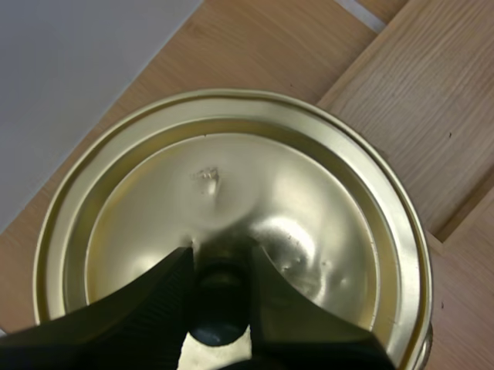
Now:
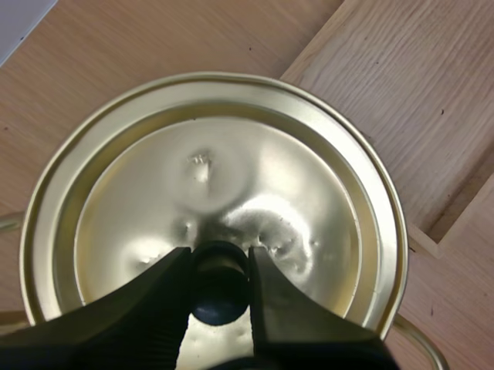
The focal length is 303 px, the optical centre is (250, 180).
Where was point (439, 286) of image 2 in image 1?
[449, 283]
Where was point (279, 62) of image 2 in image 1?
[314, 94]
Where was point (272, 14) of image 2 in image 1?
[309, 59]
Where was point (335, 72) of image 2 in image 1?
[358, 102]
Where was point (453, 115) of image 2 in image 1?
[460, 137]
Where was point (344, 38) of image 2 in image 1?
[366, 77]
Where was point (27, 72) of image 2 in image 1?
hidden
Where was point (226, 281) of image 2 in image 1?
moved
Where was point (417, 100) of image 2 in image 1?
[428, 125]
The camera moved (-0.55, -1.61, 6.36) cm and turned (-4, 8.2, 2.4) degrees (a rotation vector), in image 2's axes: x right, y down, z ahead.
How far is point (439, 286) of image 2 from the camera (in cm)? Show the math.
In image 1: (449, 283)
Lens distortion: small
Corrected for the turn = (449, 283) rotated by (4, -8.2, -2.4) degrees = (392, 246)
Shift in x = 392 - 439 = -47 px
Pixels from centre = 392 - 250 = 142 px
Depth = (focal length × move right - pixels from centre × move ahead) / shift = (303 × (-0.55) - 142 × 6.36) / (-47) = (-166.65 - 903.12) / (-47) = -1069.77 / (-47) = 22.8 cm
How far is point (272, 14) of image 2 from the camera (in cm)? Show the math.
In image 1: (309, 59)
Lens distortion: small
Corrected for the turn = (309, 59) rotated by (4, -8.2, -2.4) degrees = (260, 34)
Shift in y = 34 - 14 = 20 px
Pixels from centre = 34 - 180 = -146 px
Depth = (focal length × move down - pixels from centre × move ahead) / shift = (303 × (-1.61) - (-146) × 6.36) / 20 = (-487.83 - (-928.56)) / 20 = 440.73 / 20 = 22.0 cm
